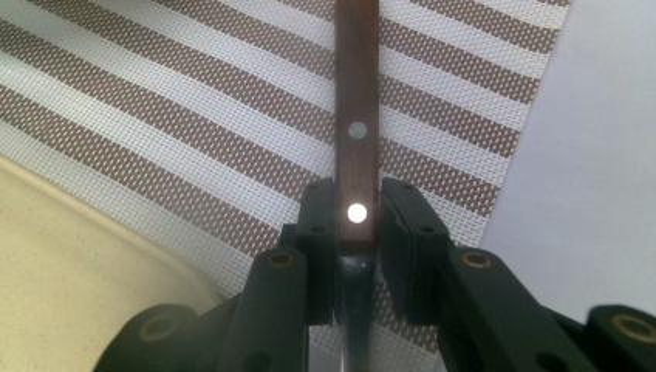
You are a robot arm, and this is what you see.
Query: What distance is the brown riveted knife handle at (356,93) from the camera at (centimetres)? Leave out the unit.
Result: 9.2
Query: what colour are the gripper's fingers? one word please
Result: black
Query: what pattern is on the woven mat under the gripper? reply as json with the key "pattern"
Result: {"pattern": "stripes"}
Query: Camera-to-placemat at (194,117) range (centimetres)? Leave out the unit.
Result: 12.0
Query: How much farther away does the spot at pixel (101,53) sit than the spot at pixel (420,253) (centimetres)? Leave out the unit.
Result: 5.7
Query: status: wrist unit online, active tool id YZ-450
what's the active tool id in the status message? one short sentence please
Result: the active tool id is YZ-450.
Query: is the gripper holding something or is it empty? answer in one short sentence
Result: it's holding something by its wooden handle.
